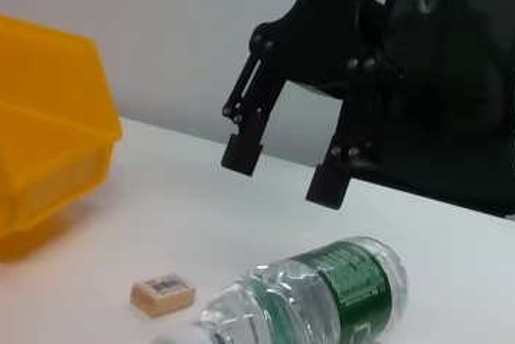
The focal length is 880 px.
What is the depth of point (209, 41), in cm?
86.8
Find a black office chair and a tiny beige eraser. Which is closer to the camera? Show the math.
Black office chair: pixel (473, 71), depth ≈ 221.8 cm
Tiny beige eraser: pixel (163, 294), depth ≈ 50.3 cm
Compare the depths: 50.3 < 221.8
Closer: tiny beige eraser
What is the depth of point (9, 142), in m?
0.616
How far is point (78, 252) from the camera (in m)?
0.561
